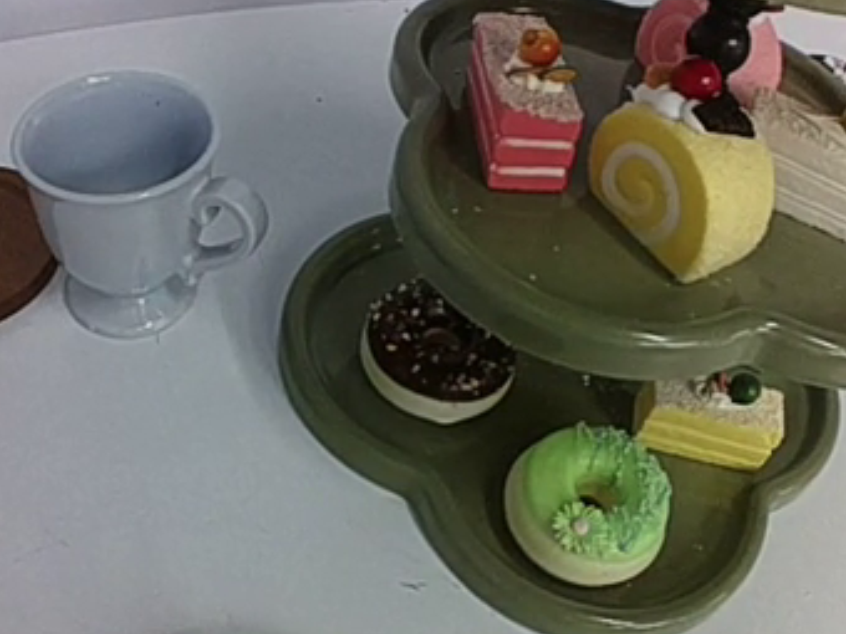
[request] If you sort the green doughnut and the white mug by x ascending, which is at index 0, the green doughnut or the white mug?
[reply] the white mug
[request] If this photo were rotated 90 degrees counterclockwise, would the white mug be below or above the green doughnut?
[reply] below
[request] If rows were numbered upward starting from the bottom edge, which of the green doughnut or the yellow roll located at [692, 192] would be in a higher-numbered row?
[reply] the yellow roll
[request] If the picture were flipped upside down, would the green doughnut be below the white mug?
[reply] no
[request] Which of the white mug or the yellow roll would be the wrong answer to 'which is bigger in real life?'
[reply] the yellow roll
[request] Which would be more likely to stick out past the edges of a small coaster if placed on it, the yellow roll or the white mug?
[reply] the white mug
